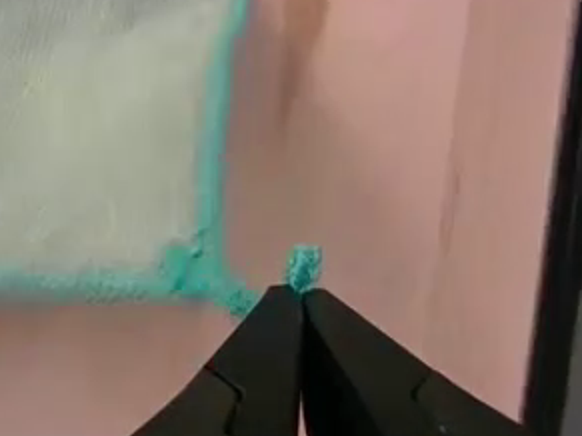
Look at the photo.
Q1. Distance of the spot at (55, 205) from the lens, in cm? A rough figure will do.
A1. Roughly 21cm.

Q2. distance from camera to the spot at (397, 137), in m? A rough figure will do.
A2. Looks like 0.25m.

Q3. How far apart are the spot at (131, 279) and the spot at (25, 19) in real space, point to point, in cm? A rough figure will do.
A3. 9cm or so.

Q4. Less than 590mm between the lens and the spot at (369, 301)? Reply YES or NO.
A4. YES

